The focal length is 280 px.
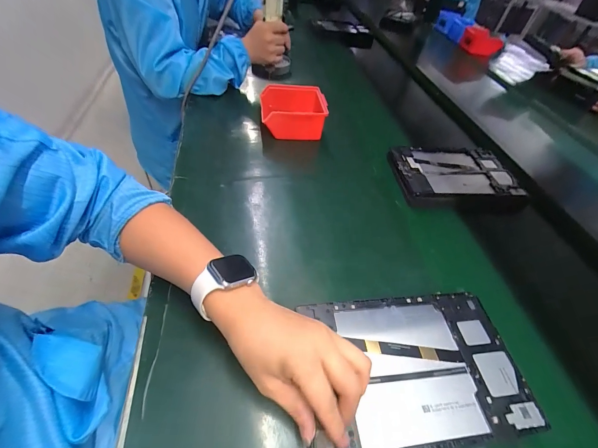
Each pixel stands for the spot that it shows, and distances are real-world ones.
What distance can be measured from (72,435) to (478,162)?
763 mm

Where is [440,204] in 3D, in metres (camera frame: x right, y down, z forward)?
(0.266, -0.036, 0.532)

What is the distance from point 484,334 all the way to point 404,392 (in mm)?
126

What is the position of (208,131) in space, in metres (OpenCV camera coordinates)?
(-0.202, -0.208, 0.633)

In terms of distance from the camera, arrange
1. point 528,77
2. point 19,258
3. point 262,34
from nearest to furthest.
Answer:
point 262,34 < point 19,258 < point 528,77

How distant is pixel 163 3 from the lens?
590 mm

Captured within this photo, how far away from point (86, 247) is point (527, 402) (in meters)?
1.355

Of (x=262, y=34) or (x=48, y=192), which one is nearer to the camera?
(x=48, y=192)

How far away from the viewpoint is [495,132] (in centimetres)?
118.2

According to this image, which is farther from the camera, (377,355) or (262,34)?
(262,34)

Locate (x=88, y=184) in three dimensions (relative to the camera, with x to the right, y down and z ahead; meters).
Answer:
(-0.212, -0.040, 0.285)

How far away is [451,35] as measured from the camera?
1271mm

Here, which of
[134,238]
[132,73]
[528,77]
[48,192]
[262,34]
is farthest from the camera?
[528,77]

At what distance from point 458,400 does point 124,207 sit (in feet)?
1.320

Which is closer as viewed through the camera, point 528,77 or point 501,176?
point 501,176

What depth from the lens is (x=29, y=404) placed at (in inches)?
10.95

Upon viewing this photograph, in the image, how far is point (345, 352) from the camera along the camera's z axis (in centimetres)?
25.4

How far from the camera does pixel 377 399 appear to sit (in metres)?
0.283

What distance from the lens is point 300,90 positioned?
0.627 metres

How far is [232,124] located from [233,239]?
31.7cm

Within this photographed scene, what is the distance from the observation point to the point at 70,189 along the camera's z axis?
26.9 centimetres

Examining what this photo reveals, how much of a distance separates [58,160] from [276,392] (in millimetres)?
297

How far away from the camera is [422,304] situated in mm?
356
